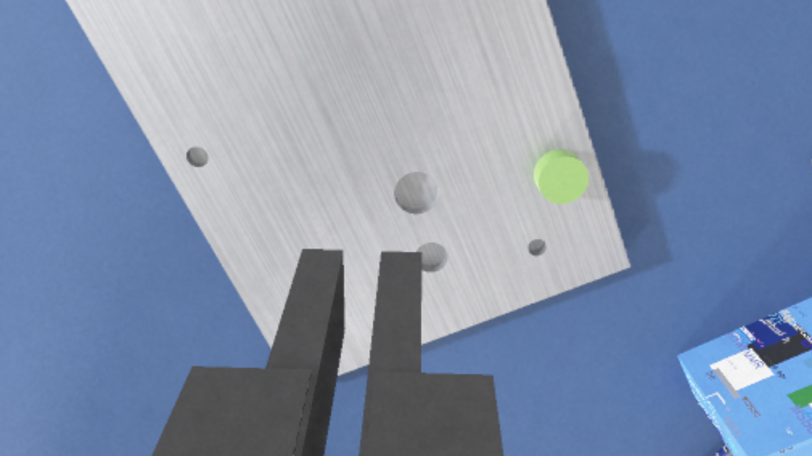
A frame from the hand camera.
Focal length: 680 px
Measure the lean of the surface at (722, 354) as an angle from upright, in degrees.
about 0 deg
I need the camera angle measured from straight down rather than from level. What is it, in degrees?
about 23 deg
